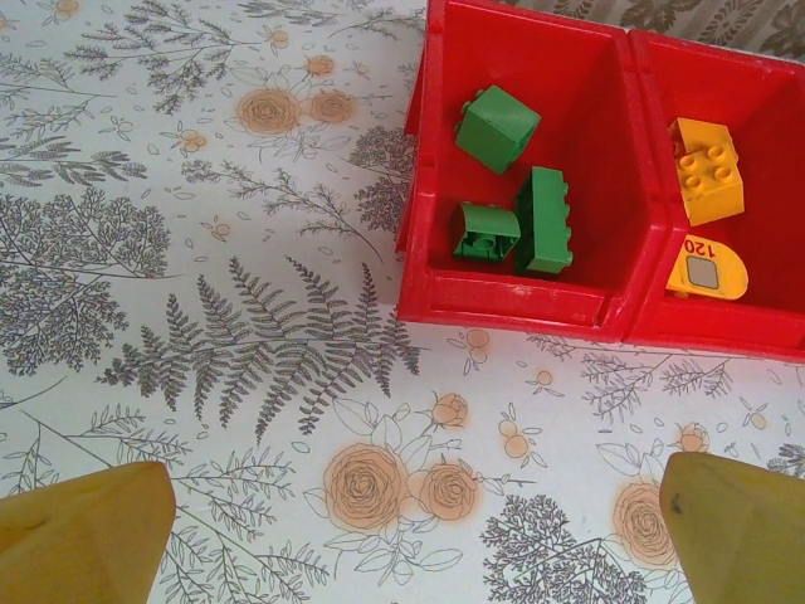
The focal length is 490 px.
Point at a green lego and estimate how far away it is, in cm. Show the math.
Pixel: (496, 128)
Edges: (474, 156), (513, 98)
Apparent size = √((513 - 474)² + (156 - 98)²) = 70 px
True size ≈ 4.3 cm
Depth = focal length × true size / apparent size = 490 × 4.3 / 70 = 30.1 cm
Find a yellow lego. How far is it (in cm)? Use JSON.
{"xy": [708, 269], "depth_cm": 27.9}
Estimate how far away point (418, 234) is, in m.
0.22
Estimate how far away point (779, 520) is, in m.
0.07
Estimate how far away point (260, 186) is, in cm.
29.4
